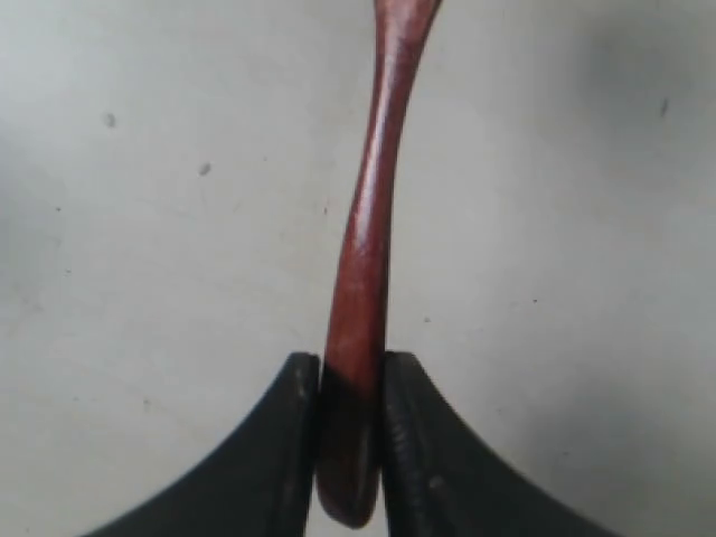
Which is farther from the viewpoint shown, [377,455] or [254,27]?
[254,27]

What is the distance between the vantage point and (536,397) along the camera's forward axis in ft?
0.61

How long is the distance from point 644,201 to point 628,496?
0.327 ft

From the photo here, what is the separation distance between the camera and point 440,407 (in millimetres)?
92

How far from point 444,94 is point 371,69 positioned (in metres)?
0.03

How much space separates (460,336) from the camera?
0.19 meters

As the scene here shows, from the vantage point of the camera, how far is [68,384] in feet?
0.61

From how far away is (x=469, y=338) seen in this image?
18.6 centimetres

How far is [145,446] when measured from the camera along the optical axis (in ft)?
0.62

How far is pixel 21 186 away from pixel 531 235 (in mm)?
169

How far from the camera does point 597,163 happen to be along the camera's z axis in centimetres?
18.2

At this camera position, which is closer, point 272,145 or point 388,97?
point 388,97

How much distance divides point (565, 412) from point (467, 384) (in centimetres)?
3.5

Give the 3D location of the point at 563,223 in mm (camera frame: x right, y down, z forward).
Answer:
(69, -7, 184)

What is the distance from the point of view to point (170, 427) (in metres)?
0.19

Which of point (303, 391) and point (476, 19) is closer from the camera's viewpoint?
point (303, 391)

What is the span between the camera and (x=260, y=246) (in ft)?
0.60

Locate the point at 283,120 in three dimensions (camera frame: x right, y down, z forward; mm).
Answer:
(-24, -41, 181)

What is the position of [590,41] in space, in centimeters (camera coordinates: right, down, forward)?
(7.5, -6.6, 18.0)

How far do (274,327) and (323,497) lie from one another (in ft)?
0.27

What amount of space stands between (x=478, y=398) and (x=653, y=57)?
0.412ft
